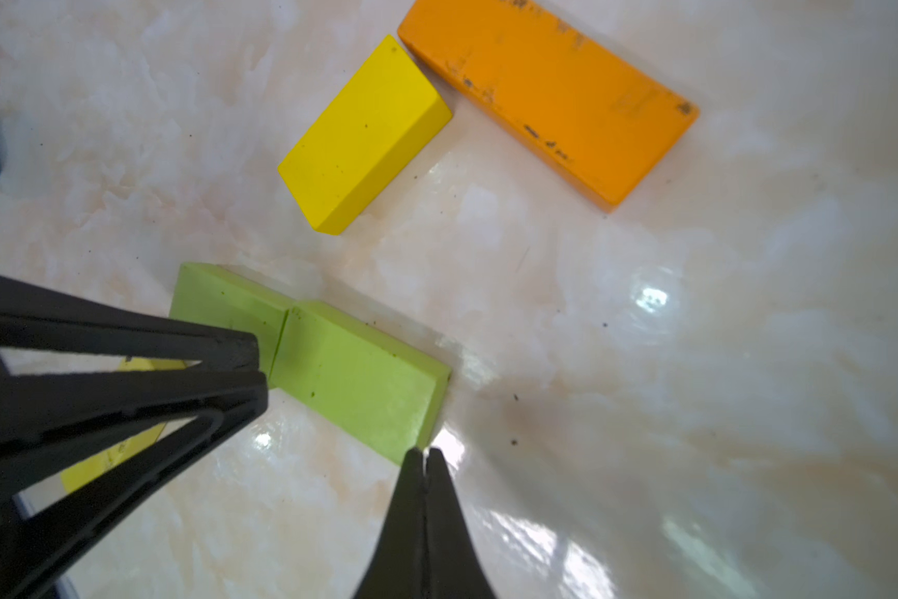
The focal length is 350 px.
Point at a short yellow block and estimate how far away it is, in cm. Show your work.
Pixel: (376, 125)
Edge pixels: (298, 203), (422, 74)
Size in pixels = √((422 - 298)² + (203 - 74)²) = 179 px
Real size ≈ 5.9 cm
Distance = focal length × real size / size in pixels = 350 × 5.9 / 179 = 11.5 cm
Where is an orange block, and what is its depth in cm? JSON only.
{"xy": [577, 103], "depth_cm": 9.5}
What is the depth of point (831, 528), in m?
0.084
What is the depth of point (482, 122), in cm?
11.9
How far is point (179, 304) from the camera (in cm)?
14.7
